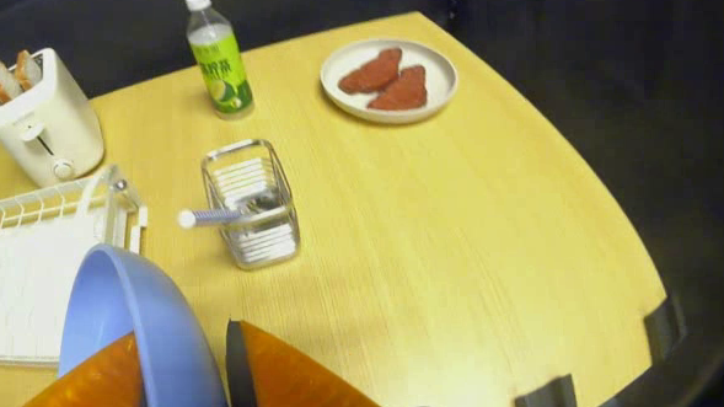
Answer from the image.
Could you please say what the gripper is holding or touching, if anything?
A blue bowl-like object
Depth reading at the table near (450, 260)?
About 415 millimeters.
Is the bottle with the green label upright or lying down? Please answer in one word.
Upright
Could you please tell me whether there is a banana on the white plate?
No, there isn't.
